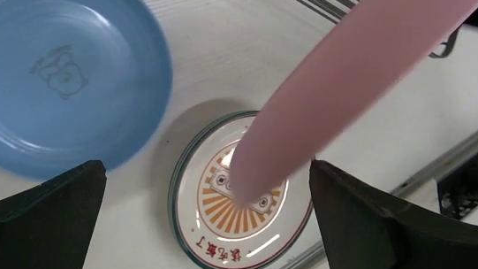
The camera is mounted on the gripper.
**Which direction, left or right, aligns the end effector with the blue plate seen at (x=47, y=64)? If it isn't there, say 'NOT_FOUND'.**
Left

